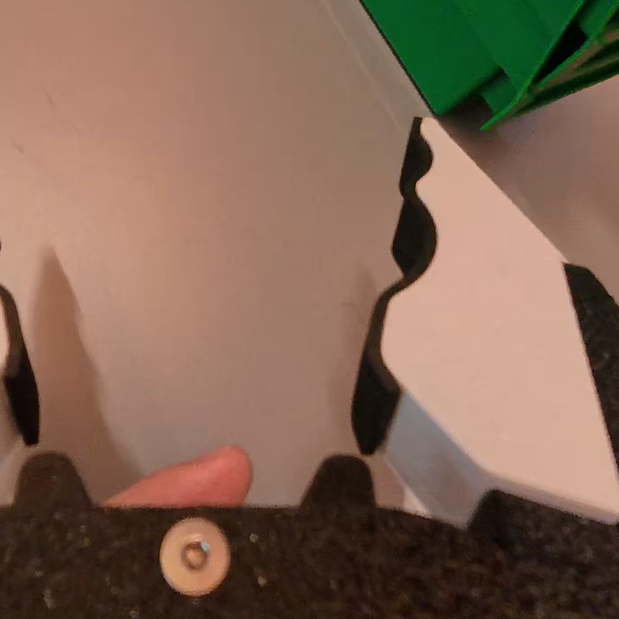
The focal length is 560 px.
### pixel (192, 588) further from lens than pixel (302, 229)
no

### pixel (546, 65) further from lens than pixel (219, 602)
yes

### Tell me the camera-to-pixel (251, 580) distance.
about 5.6 centimeters

